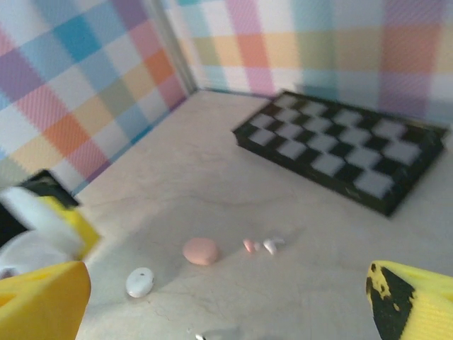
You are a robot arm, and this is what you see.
<question>Which 3D move takes the pink earbud at (250, 246) to the pink pebble-shaped case at (202, 251), stated as camera left/right, up/down and forward/back distances? [cm] Use signs: + is right and up and forward. Format: JSON</question>
<answer>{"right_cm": -7.8, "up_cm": -0.9, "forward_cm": 0.5}</answer>
<question>Looking at this photo, which direction (right or left) should the gripper shift to avoid the white earbud at (271, 245)? Format: JSON</question>
<answer>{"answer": "left"}</answer>
<question>If the gripper moves 35 centimetres forward, will its fingertips overshoot the white earbud at (271, 245)? Format: JSON</question>
<answer>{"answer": true}</answer>
